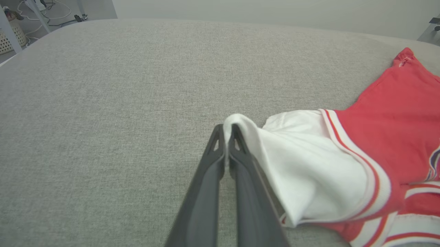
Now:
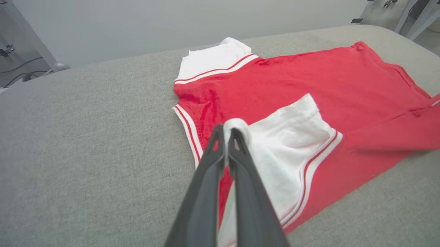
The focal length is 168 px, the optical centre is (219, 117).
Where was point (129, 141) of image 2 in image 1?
[160, 62]
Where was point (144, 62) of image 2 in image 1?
[190, 21]
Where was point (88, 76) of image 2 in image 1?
[142, 22]
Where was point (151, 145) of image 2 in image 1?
[177, 69]
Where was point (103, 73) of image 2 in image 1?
[154, 22]
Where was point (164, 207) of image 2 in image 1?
[173, 111]
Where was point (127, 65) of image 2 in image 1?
[176, 20]
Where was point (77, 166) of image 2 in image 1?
[113, 69]
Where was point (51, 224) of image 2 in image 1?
[77, 99]
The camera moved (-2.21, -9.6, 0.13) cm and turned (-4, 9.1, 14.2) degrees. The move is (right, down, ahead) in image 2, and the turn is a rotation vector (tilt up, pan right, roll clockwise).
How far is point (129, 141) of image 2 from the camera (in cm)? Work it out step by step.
In image 1: (160, 62)
Lens distortion: small
Corrected for the turn = (160, 62) rotated by (4, -9.1, -14.2) degrees = (111, 65)
Parallax in y = 65 − 141 = -76 px
Pixels from centre = 65 − 117 = -52 px
Depth = (focal length × move down − pixels from centre × move ahead) / parallax = (168 × (-9.6) − (-52) × 0.13) / (-76) = (-1612.8 − (-6.76)) / (-76) = -1606.04 / (-76) = 21.1 cm
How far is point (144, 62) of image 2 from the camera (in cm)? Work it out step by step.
In image 1: (190, 21)
Lens distortion: small
Corrected for the turn = (190, 21) rotated by (4, -9.1, -14.2) degrees = (133, 14)
Parallax in y = 14 − 62 = -48 px
Pixels from centre = 14 − 117 = -103 px
Depth = (focal length × move down − pixels from centre × move ahead) / parallax = (168 × (-9.6) − (-103) × 0.13) / (-48) = (-1612.8 − (-13.39)) / (-48) = -1599.41 / (-48) = 33.3 cm
